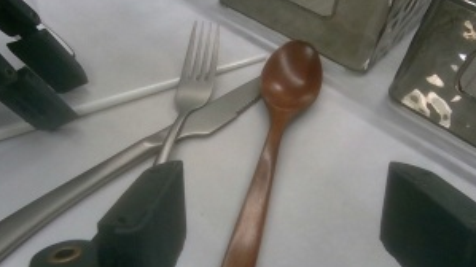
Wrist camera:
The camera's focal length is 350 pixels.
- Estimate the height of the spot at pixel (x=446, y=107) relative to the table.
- 0.8 in.
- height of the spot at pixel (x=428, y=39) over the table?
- 2.1 in.
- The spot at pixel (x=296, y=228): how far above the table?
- 0.0 in.
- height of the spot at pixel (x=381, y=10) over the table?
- 2.0 in.
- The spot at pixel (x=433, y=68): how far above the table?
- 1.6 in.
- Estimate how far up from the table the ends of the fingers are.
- 2.8 in.
